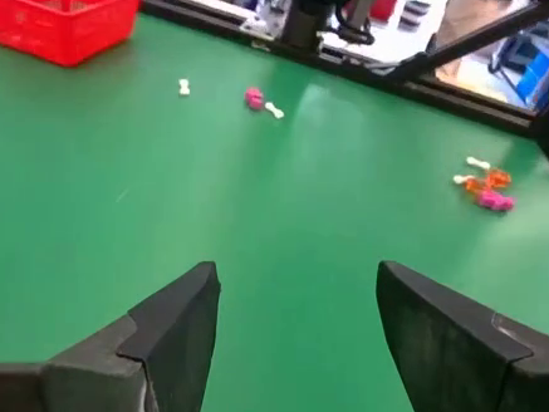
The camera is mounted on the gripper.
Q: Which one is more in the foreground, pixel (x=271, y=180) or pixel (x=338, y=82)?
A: pixel (x=271, y=180)
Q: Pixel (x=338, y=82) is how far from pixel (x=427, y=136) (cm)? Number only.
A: 14.4
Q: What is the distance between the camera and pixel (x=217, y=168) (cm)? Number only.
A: 32.8
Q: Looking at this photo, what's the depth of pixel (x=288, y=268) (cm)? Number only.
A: 26.5
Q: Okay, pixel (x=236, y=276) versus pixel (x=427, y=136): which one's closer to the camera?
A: pixel (x=236, y=276)
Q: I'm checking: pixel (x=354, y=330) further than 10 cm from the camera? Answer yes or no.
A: yes
